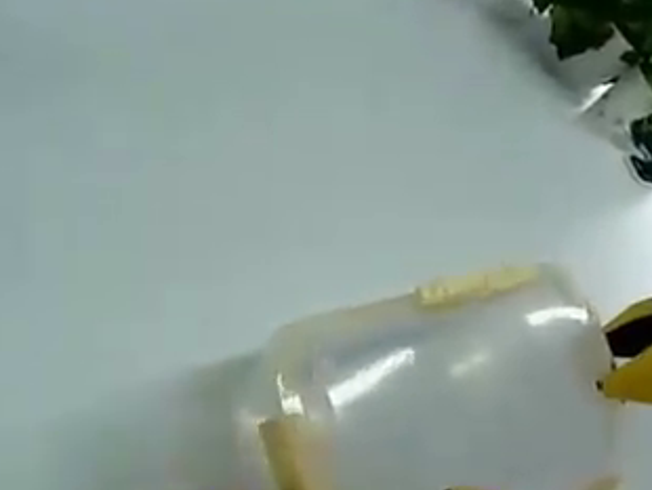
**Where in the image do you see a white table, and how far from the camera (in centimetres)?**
column 43, row 158, 17.5 cm

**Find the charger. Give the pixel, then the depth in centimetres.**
This image doesn't seem to have a charger in it.

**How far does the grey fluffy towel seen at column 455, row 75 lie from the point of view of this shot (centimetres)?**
This photo doesn't show any grey fluffy towel.

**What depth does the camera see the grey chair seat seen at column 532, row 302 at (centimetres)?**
I can't answer that: there isn't a grey chair seat in the photo.

